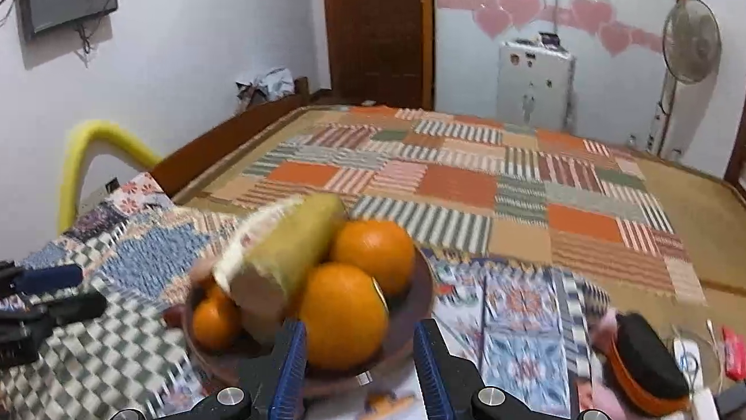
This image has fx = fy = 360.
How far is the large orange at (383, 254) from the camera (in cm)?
25.3
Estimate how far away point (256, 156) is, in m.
1.013
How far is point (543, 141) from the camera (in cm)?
102.6
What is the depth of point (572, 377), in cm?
20.3
